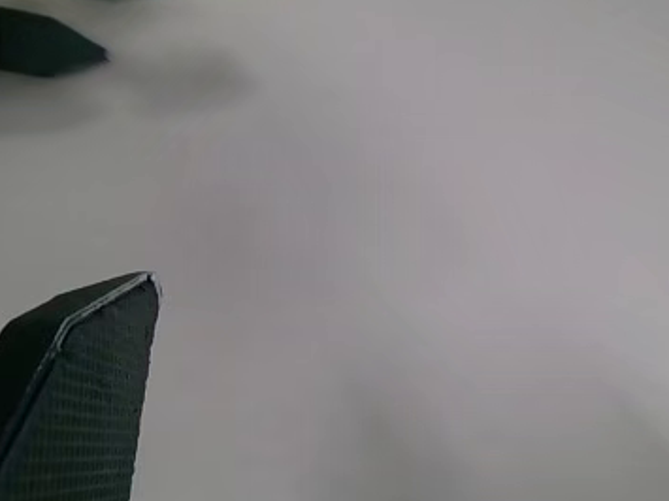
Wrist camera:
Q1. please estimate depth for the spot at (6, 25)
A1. approx. 295 millimeters

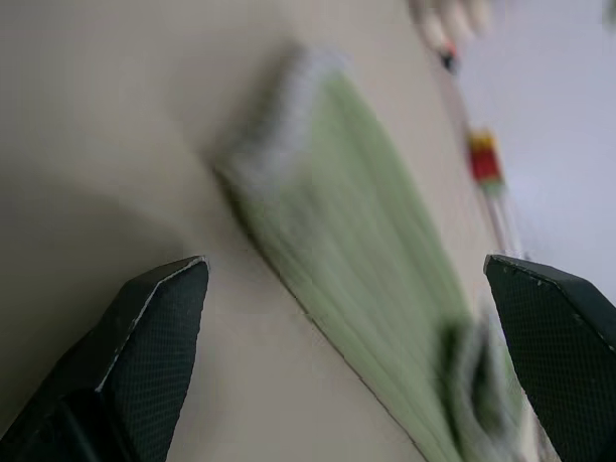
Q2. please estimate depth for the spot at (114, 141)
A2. approx. 86 millimeters

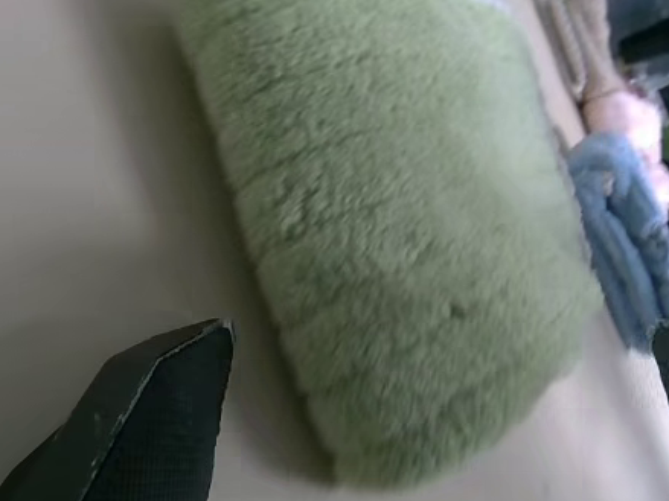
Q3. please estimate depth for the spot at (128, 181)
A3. approx. 93 millimeters

